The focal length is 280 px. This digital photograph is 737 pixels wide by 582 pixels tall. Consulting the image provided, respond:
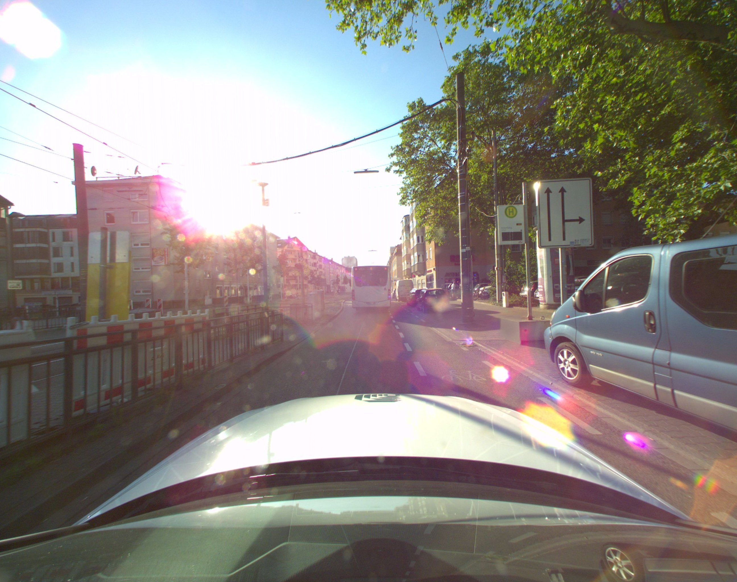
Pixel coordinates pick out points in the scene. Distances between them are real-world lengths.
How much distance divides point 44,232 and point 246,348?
3044 inches

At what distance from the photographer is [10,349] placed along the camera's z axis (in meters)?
2.26

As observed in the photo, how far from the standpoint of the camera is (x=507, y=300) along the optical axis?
52.0 feet

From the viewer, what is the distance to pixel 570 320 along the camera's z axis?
4104 mm

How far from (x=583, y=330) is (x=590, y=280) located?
686mm

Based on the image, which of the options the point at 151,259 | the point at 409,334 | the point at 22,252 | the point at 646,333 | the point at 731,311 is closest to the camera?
the point at 731,311

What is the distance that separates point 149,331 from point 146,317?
14802mm

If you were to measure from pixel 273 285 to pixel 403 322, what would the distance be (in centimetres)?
5627

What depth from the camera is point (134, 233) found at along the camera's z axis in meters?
31.8

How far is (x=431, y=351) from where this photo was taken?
22.0 ft

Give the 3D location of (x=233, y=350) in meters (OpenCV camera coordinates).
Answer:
(-3.28, 1.42, 6.45)

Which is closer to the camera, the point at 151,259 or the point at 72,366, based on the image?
the point at 72,366

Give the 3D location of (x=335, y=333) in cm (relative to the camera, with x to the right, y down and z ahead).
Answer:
(-133, 153, 971)

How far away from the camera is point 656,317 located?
279cm

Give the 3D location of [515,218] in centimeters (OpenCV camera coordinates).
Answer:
(379, -188, 739)

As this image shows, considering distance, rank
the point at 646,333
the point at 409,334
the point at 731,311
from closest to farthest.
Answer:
the point at 731,311
the point at 646,333
the point at 409,334

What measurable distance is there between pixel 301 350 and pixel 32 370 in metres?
4.79

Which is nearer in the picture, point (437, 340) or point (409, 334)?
point (437, 340)

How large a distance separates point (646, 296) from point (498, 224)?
473 cm

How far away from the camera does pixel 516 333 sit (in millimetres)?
7165

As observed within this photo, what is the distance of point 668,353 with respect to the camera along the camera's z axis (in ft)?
8.84

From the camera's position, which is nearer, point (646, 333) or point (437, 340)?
point (646, 333)

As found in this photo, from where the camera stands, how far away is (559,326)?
4.32 metres
